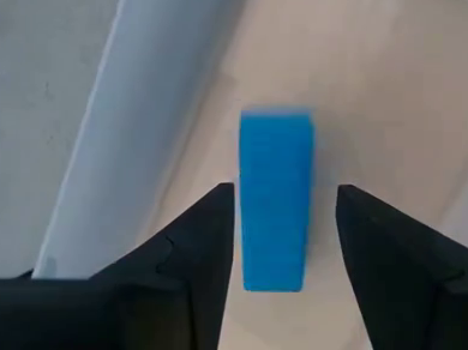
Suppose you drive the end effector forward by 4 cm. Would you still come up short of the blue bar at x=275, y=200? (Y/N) N
